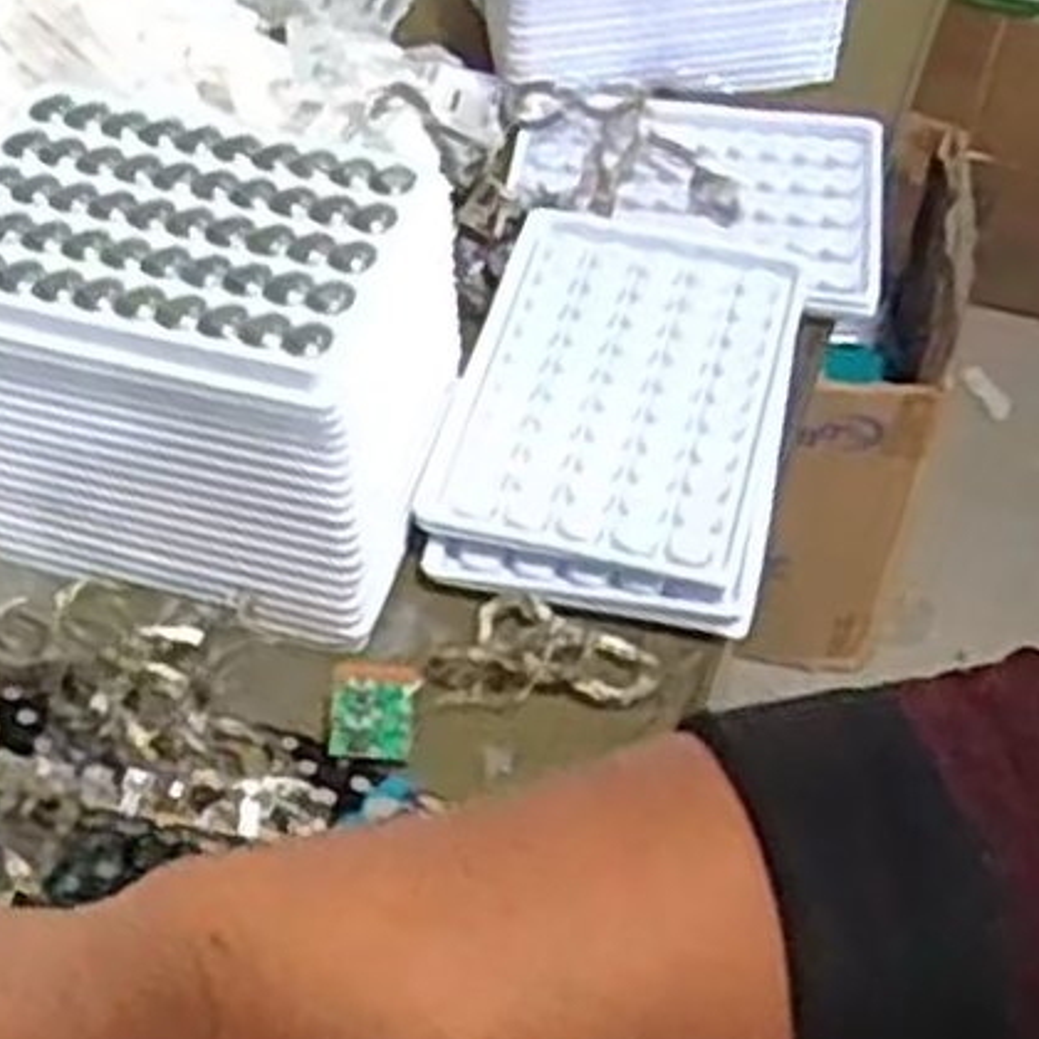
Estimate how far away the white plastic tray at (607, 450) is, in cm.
53.3
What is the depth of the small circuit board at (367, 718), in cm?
46.7
